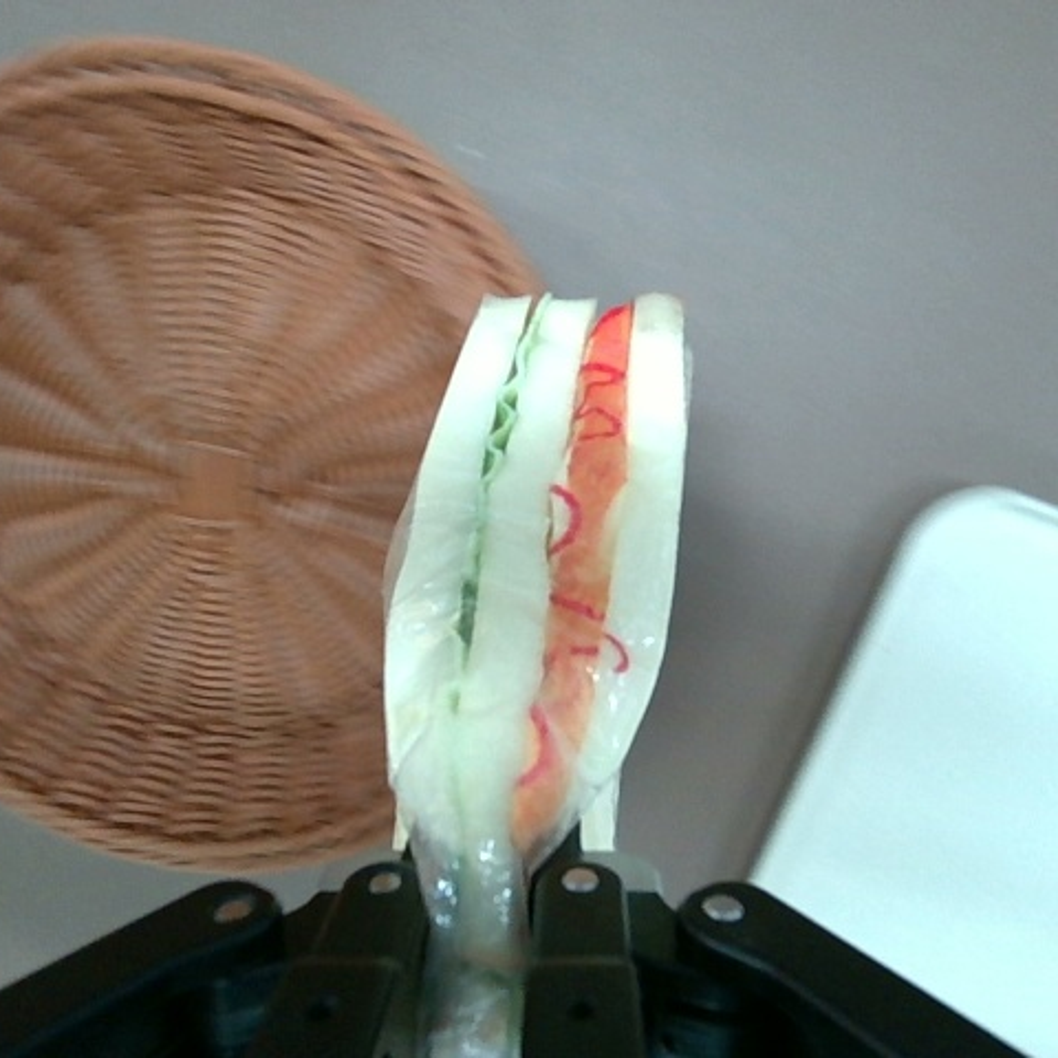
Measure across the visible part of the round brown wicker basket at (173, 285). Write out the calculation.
True size: about 28.4 cm
Opposite edges: (41, 818), (245, 56)
Size in the image = sqrt((245 - 41)^2 + (818 - 56)^2) = 789 px
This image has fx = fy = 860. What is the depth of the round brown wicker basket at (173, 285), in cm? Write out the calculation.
Depth = focal length * true size / size in the image = 860 * 28.4 / 789 = 31.0 cm
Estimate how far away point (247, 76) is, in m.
0.26
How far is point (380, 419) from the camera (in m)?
0.33
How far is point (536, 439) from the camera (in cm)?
16.0
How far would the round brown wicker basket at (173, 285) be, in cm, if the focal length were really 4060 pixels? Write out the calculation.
Depth = focal length * true size / size in the image = 4060 * 28.4 / 789 = 146.1 cm
